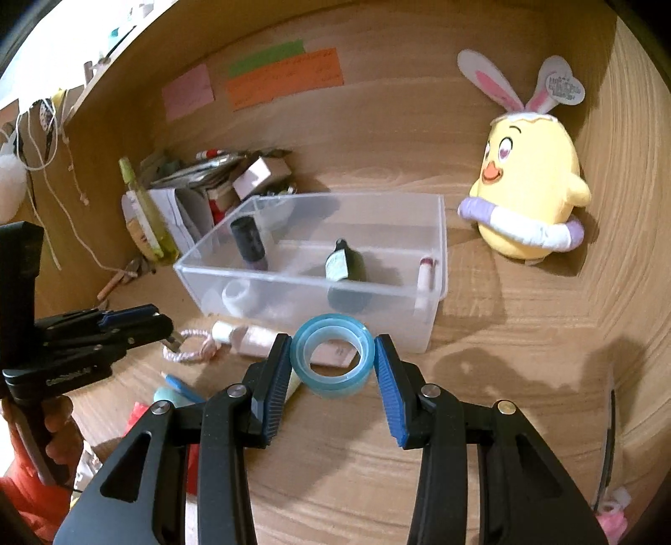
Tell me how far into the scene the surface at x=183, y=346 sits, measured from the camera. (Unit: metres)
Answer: Roughly 0.256 m from the viewpoint.
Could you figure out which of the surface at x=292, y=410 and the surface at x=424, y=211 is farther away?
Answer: The surface at x=424, y=211, I'd say.
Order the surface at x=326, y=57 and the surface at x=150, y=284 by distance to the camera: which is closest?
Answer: It's the surface at x=326, y=57.
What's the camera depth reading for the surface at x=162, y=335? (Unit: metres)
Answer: Somewhere near 0.162 m.
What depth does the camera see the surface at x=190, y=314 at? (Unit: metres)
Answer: I'd estimate 0.298 m.
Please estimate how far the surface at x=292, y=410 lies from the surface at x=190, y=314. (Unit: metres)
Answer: I'd say 0.198 m.
